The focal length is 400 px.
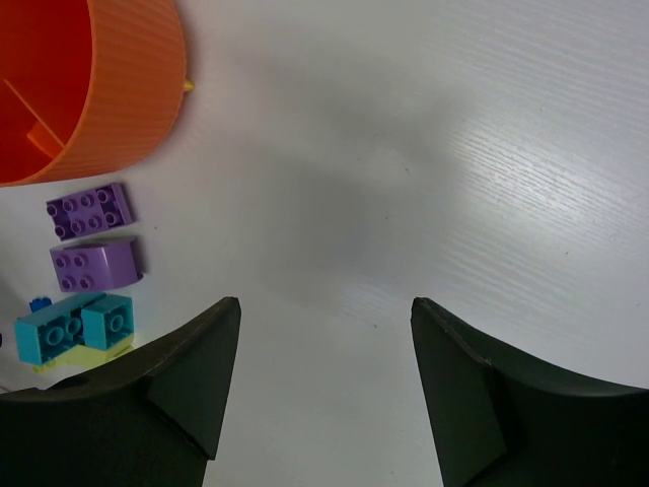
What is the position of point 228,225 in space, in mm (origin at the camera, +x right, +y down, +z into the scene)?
(-73, -16, 283)

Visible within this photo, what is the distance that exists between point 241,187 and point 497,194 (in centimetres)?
16.4

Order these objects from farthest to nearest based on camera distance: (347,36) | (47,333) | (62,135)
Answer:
(47,333) > (347,36) > (62,135)

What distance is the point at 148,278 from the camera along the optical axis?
311 millimetres

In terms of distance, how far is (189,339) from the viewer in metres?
0.100

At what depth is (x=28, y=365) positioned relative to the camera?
369mm

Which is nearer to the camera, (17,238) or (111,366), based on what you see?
(111,366)

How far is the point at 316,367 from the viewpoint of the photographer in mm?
295

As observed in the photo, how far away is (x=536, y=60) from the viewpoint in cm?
21.4

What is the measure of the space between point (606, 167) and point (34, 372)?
0.483m

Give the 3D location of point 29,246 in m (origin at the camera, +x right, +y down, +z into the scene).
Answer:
(-0.254, -0.002, 0.331)

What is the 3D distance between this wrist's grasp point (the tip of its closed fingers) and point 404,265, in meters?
0.122

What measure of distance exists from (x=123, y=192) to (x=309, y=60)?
0.169 m

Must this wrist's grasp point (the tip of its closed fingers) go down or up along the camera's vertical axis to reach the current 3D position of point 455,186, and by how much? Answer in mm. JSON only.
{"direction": "up", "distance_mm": 59}

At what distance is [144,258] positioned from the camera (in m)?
0.307

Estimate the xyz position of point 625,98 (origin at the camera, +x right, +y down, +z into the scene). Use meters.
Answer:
(0.155, -0.079, 0.209)

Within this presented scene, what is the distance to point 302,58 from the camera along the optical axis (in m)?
0.242

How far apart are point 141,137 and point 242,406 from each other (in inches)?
8.50

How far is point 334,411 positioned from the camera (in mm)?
302

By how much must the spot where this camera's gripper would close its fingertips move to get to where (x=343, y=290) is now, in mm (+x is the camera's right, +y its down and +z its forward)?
(11, 7, 126)

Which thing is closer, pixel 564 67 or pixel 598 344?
pixel 564 67

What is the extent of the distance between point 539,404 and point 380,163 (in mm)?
202

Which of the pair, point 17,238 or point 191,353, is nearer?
point 191,353

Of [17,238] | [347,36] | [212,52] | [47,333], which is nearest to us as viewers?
[347,36]

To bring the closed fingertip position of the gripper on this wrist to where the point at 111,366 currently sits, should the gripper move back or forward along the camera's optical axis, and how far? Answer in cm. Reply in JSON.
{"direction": "back", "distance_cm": 6.4}

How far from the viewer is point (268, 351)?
30.2 centimetres

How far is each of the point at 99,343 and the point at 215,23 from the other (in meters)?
0.242
